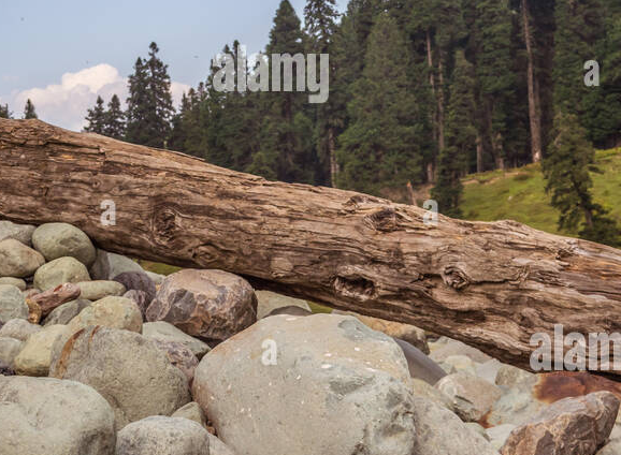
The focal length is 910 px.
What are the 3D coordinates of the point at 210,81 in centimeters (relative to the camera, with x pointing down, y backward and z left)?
(-1223, -7448, 839)

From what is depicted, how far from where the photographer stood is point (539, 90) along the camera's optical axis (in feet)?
251

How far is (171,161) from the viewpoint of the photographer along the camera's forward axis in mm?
11985

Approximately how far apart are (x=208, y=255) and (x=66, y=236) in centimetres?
210

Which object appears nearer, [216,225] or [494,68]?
[216,225]

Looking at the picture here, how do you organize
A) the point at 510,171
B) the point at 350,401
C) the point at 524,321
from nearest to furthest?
the point at 350,401, the point at 524,321, the point at 510,171

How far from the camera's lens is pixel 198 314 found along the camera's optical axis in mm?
10620

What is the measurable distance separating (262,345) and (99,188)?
5.76 m

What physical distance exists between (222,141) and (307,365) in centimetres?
6057

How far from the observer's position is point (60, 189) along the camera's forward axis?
12.3m

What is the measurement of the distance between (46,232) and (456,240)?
552 cm

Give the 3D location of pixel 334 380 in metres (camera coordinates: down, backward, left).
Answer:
(1.04, -6.39, -0.16)

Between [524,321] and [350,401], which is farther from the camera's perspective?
[524,321]

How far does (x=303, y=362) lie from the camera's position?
663 cm

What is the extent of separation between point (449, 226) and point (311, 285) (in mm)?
1820

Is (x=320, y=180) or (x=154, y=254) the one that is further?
(x=320, y=180)

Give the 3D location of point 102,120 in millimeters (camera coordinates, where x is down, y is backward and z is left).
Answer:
(-8533, -71329, 16633)

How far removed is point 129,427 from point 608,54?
241ft

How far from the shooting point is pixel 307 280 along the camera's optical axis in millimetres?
11106

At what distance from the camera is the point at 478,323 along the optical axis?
10.5 metres

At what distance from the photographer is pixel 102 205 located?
39.6 feet

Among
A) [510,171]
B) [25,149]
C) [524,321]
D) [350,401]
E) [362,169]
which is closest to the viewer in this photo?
[350,401]

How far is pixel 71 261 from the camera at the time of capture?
39.5ft
